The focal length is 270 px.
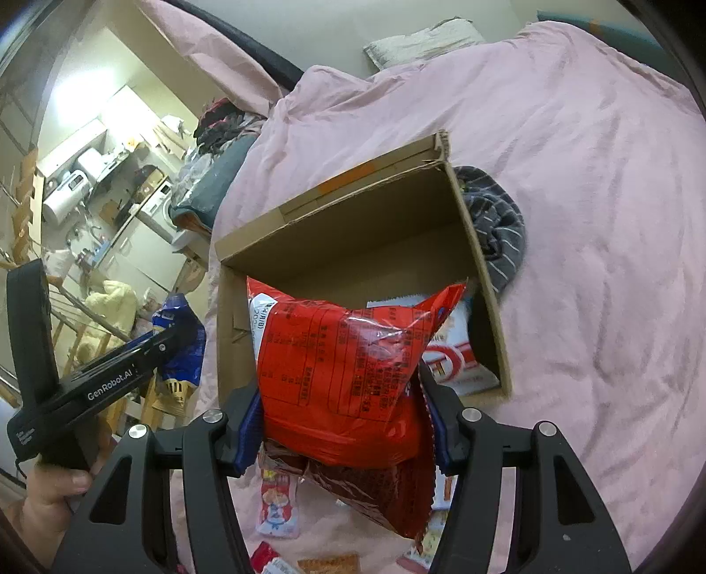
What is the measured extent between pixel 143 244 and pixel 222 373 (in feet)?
8.550

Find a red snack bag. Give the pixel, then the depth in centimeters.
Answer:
[344,353], 8.4 centimeters

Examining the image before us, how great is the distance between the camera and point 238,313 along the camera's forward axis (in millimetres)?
319

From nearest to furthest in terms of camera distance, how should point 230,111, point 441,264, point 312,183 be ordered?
point 441,264 → point 312,183 → point 230,111

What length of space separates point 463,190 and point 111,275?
8.491ft

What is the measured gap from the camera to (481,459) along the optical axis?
0.054 meters

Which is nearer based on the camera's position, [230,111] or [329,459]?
[329,459]

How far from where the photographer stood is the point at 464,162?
0.380 meters

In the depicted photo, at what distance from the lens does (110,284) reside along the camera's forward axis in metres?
1.652

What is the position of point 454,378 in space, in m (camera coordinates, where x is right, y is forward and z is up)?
(0.086, 0.188, -0.065)

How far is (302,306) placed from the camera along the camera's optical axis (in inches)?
3.72

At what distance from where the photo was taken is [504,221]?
252mm

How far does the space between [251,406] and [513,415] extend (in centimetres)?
21.6

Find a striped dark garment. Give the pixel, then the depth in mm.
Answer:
[499, 225], 255 mm

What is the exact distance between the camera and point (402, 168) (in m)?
0.356

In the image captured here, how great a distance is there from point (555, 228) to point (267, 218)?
0.417 metres

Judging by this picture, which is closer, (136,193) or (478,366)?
(478,366)

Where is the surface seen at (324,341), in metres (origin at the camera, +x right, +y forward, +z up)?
(-0.005, 0.086, -0.016)

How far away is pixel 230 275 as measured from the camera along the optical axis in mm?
321
